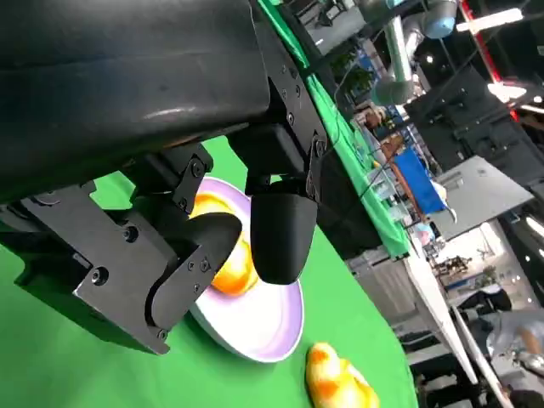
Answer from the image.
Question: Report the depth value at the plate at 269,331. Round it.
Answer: Depth: 34cm.

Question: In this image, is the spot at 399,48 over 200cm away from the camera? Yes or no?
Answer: No.

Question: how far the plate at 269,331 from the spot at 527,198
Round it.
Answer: Looks like 140cm.

